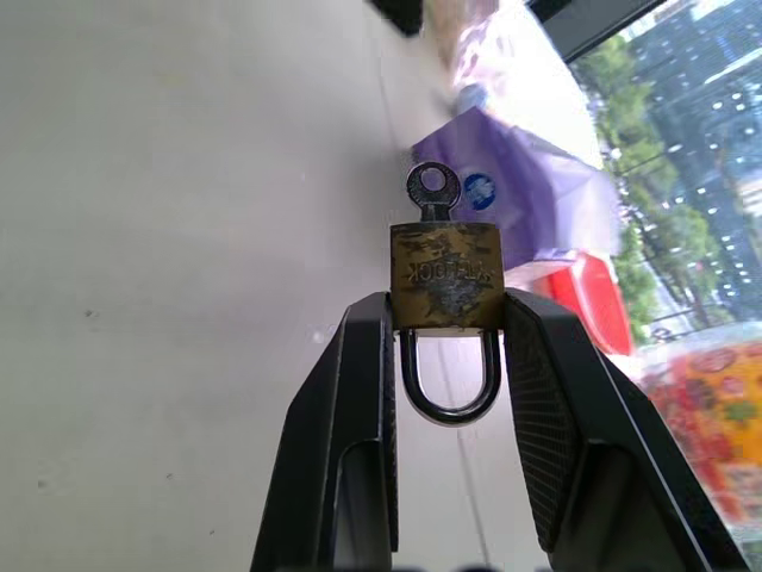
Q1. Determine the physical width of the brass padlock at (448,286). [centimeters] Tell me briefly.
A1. Probably around 2.3cm.

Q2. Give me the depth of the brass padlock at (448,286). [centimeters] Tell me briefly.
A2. 9.6cm, roughly.

